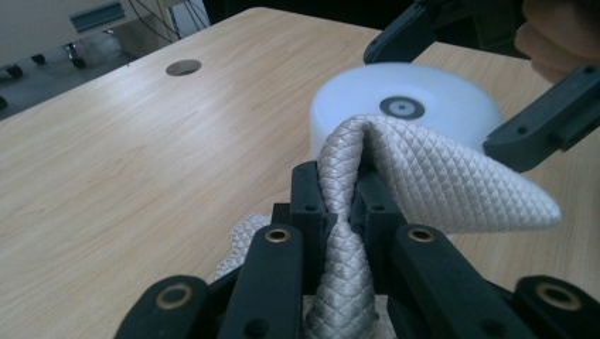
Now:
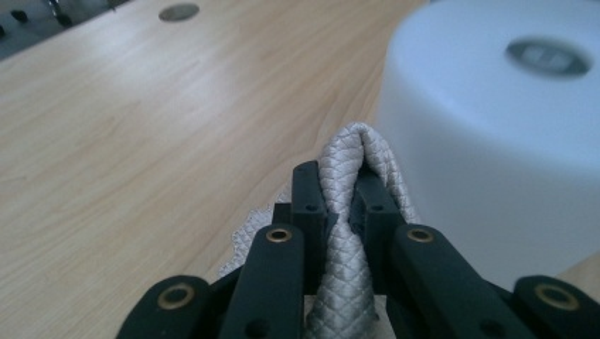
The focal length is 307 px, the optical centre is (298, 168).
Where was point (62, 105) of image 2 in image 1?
[78, 147]
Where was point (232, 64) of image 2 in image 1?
[226, 114]
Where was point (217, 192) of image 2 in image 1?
[206, 225]
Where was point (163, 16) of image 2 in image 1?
[169, 70]
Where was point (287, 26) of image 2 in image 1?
[276, 81]
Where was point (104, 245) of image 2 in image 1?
[107, 268]
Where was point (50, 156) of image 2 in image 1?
[65, 191]
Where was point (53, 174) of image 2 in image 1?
[66, 207]
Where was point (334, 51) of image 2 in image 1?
hidden
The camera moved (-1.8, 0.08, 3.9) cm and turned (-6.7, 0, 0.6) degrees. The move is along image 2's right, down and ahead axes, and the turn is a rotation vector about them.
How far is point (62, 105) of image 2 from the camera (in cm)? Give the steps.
Same point in image 1: (78, 147)
Lens distortion: small
Corrected for the turn = (78, 147) rotated by (6.7, 0, -0.6) degrees = (74, 113)
Disparity in x = 74 − 62 = 12 px
Pixels from centre = 74 − 298 = -224 px
Depth = (focal length × move right − pixels from centre × move ahead) ÷ disparity = (307 × (-1.8) − (-224) × 3.9) ÷ 12 = (-552.6 − (-873.6)) ÷ 12 = 321 ÷ 12 = 26.8 cm
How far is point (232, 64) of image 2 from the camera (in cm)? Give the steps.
Same point in image 1: (226, 114)
Lens distortion: small
Corrected for the turn = (226, 114) rotated by (6.7, 0, -0.6) degrees = (223, 77)
Disparity in y = 77 − 64 = 13 px
Pixels from centre = 77 − 168 = -91 px
Depth = (focal length × move down − pixels from centre × move ahead) ÷ disparity = (307 × 0.08 − (-91) × 3.9) ÷ 13 = (24.56 − (-354.9)) ÷ 13 = 379.46 ÷ 13 = 29.2 cm
